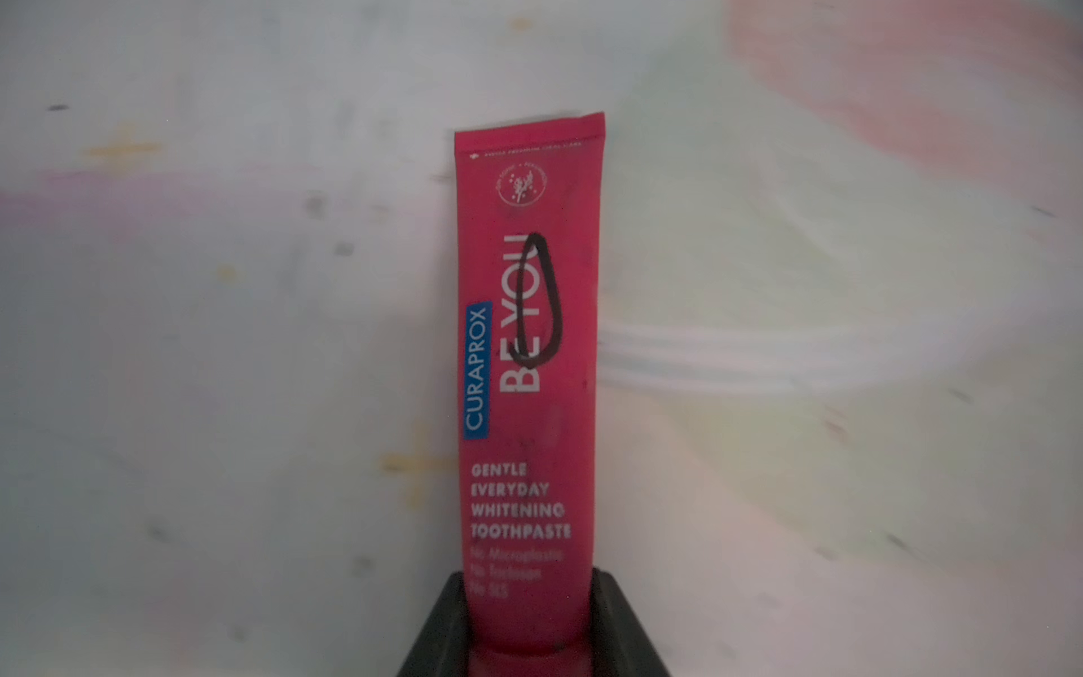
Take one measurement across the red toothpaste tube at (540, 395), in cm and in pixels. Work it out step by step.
True size: about 3.2 cm
Endpoints: (458, 395), (595, 395)
Apparent size = 595 - 458 = 137 px
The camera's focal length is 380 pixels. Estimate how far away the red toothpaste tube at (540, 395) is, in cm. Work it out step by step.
Distance from the camera = focal length * true size / apparent size = 380 * 3.2 / 137 = 8.9 cm
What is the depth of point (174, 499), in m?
0.108
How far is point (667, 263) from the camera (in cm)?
12.1
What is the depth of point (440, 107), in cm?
12.7
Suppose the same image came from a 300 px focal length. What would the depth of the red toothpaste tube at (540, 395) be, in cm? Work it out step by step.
Distance from the camera = focal length * true size / apparent size = 300 * 3.2 / 137 = 7.0 cm
